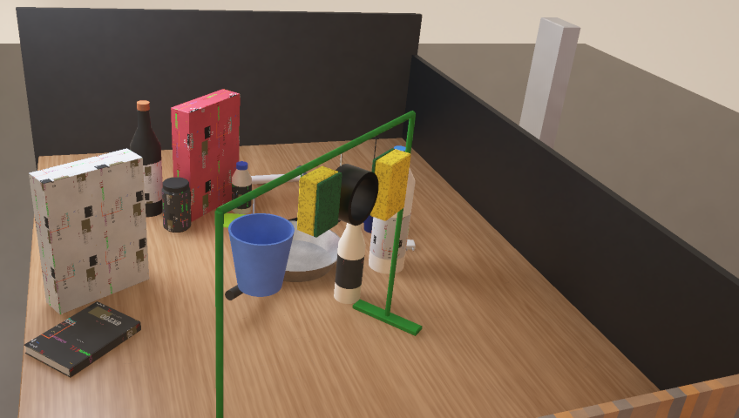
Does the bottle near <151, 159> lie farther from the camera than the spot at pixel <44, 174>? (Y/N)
Y

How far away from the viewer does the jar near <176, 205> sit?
I'd say 177 centimeters.

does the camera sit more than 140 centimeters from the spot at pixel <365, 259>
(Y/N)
Y

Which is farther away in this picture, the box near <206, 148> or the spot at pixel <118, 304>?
The box near <206, 148> is the farther one.

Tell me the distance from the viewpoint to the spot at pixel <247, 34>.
It's roughly 218 centimeters from the lens.

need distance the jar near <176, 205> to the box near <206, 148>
About 17 centimeters apart.

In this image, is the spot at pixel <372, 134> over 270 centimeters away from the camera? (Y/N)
N

